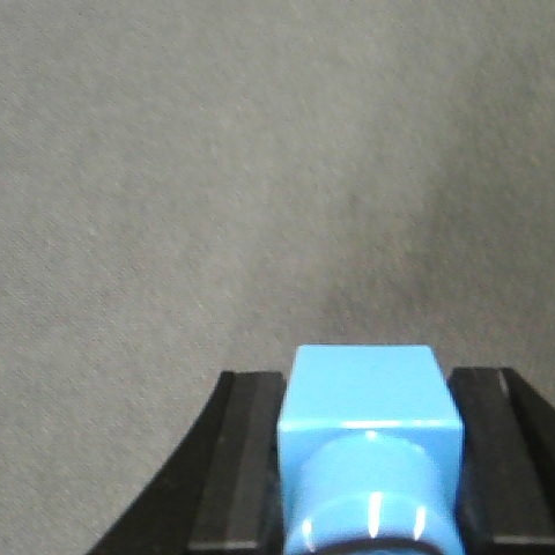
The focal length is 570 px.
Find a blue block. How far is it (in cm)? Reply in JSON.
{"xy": [365, 400], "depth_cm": 9.4}
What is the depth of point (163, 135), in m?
0.242
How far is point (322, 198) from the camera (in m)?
0.232
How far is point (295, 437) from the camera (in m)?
0.088
